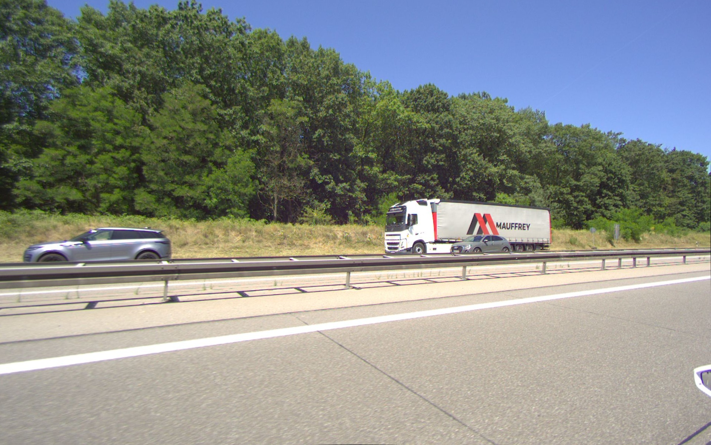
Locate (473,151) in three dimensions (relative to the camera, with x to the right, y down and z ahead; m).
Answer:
(18.43, -11.32, 58.19)

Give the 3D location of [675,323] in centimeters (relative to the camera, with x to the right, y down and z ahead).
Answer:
(511, 151, 587)

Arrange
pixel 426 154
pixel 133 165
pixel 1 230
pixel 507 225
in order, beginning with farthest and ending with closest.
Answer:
pixel 426 154
pixel 133 165
pixel 507 225
pixel 1 230

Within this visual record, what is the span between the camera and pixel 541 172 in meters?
74.4

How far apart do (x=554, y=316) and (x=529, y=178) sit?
70808mm

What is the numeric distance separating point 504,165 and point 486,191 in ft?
21.7

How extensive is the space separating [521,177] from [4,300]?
73860 mm

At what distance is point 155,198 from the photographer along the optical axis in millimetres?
31727

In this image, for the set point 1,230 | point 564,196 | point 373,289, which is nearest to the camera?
point 373,289

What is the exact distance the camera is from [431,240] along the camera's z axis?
25.8 meters

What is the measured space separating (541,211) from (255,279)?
2958 cm

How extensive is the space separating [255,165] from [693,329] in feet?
136

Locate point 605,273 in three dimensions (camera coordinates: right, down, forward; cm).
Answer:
(814, 153, 1200)

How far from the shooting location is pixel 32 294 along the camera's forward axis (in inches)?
286

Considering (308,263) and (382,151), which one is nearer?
(308,263)

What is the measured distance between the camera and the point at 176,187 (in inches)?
1410

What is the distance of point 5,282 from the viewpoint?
18.3 feet

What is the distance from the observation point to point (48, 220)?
23181mm

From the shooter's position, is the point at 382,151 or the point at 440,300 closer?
the point at 440,300

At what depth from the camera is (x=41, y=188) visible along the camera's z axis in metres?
29.9

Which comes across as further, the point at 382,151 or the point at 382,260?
the point at 382,151

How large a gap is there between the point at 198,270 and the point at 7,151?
35.2m

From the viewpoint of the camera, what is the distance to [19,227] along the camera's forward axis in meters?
21.8
